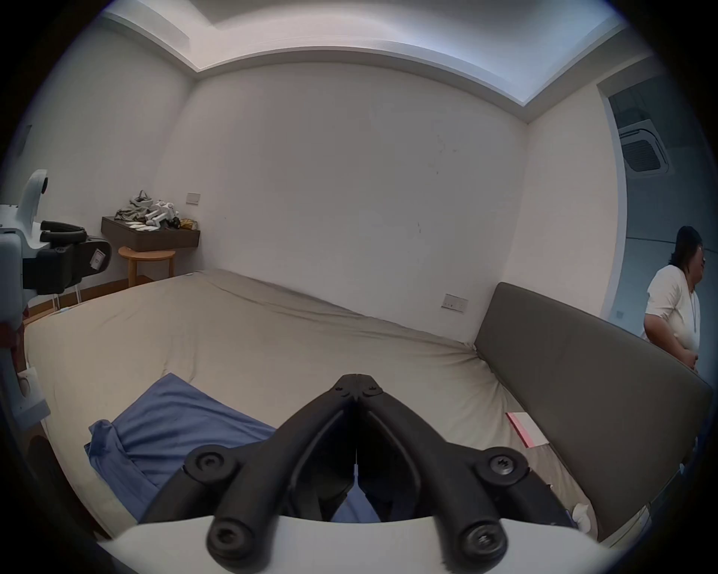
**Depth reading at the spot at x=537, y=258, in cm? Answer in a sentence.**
The camera is separated from the spot at x=537, y=258 by 95 cm.

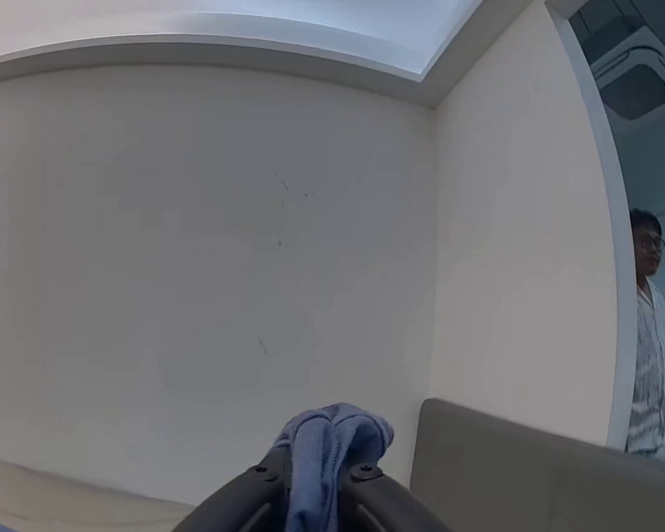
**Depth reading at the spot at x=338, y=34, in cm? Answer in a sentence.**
The camera is separated from the spot at x=338, y=34 by 148 cm.

